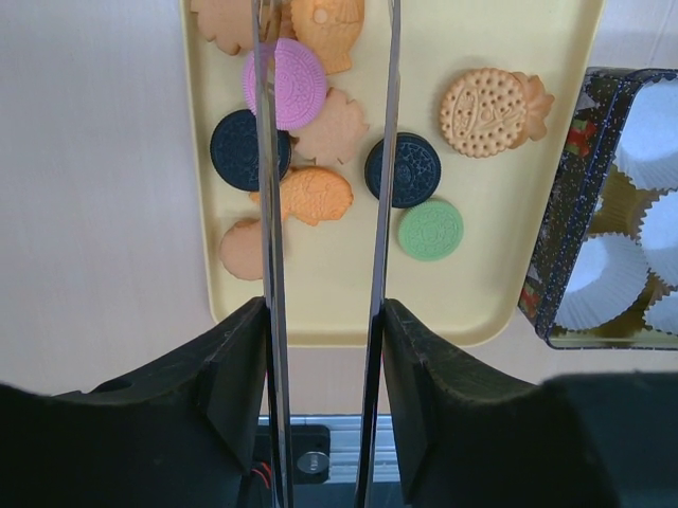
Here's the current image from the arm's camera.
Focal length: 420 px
**Should the green cookie at <431, 227> go down or up in the frame in order to reach the pink cookie at <300, 71>?**
up

**right or left: where does the pink cookie at <300, 71> have to go to get to the green cookie at <431, 227>?**
right

**So in this frame, is the tray at <464, 293> off to the right or the left of the gripper?**
right

**Which direction on screen, down or up, brings the tray at <464, 293> to the pink cookie at <300, 71>?**
up

